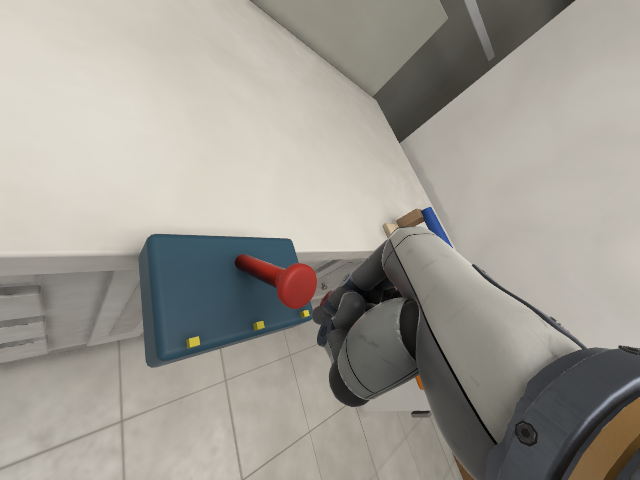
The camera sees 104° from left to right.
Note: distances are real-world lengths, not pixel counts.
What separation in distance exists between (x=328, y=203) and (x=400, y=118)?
2.01 metres

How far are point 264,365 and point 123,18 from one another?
1.28 metres

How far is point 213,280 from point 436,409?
0.23 m

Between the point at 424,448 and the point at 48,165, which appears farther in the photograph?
the point at 424,448

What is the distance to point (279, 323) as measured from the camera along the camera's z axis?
28.6 cm

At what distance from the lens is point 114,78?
0.35 meters

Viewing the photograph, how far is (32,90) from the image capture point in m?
0.28

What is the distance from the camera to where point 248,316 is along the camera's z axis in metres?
0.26

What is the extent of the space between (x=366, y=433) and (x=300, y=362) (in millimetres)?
588

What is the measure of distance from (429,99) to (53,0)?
232.2 cm

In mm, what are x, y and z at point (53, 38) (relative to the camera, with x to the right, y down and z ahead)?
(-344, -260, 320)

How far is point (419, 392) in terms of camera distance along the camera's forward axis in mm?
1232

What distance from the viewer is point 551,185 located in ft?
3.00

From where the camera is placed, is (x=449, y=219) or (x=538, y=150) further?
(x=449, y=219)

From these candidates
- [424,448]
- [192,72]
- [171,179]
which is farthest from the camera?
[424,448]

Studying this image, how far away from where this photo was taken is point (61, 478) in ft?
2.31

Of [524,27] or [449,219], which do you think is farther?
[524,27]

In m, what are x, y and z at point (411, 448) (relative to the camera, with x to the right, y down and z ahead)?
(0.593, 1.350, 1.609)

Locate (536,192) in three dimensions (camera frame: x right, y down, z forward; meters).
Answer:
(0.822, -0.180, 0.943)

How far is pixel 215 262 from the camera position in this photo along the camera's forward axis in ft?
0.88

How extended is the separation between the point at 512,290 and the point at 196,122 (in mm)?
1194

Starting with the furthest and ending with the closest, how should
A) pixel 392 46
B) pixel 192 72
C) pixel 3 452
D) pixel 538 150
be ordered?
pixel 392 46 → pixel 538 150 → pixel 3 452 → pixel 192 72

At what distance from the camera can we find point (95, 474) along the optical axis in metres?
0.75
